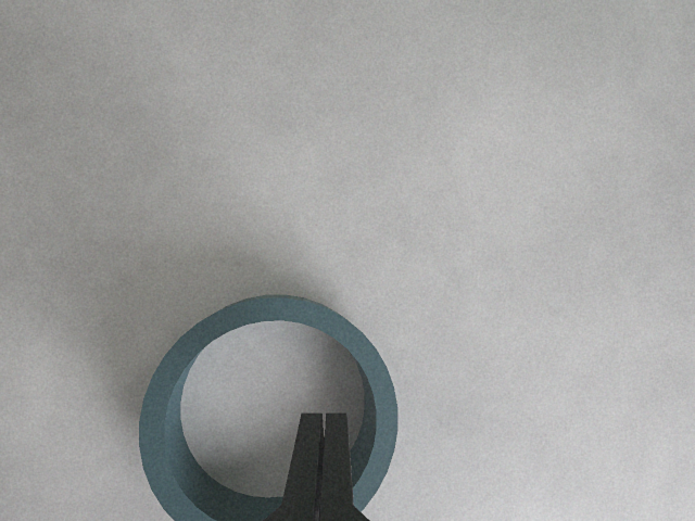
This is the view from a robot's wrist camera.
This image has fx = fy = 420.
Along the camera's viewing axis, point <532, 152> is 8 in out.
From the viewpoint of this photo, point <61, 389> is 7 in away.
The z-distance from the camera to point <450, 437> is 7 in.
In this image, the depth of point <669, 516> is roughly 8 in.
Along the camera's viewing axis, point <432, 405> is 7 in out.
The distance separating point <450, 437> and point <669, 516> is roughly 5 in.
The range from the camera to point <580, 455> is 8 in.
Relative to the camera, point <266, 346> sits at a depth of 7 in.
